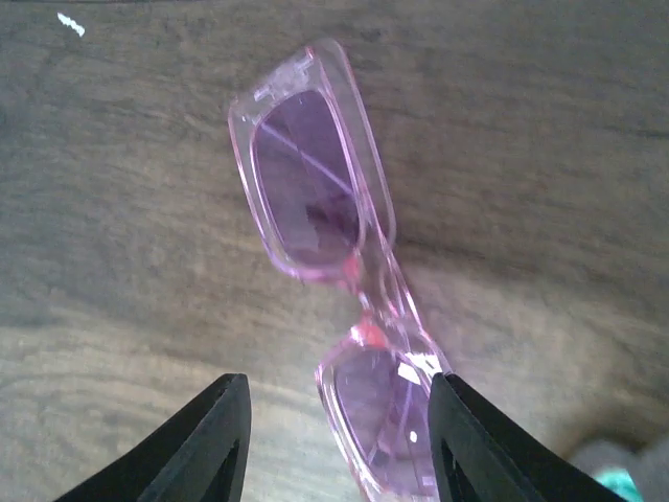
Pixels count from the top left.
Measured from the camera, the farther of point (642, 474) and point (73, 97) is point (73, 97).
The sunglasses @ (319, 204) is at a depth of 14 cm.
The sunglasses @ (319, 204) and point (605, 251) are 9 cm apart.
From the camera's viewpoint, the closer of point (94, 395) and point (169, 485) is point (169, 485).
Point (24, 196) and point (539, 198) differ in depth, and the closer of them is point (539, 198).
